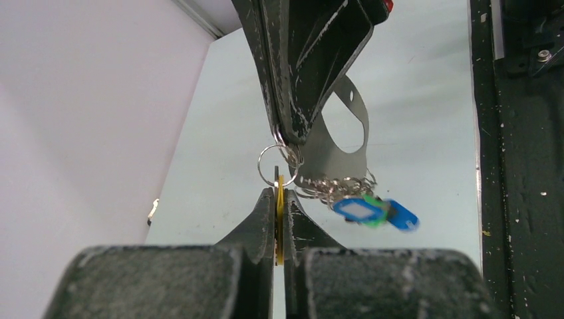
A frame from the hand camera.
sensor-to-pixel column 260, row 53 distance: 14 cm
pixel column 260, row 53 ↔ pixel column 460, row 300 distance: 13 cm
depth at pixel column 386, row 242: 38 cm
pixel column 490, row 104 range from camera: 37 cm
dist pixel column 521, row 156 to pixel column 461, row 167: 6 cm
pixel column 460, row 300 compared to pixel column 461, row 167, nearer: pixel column 460, row 300
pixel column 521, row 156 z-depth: 32 cm
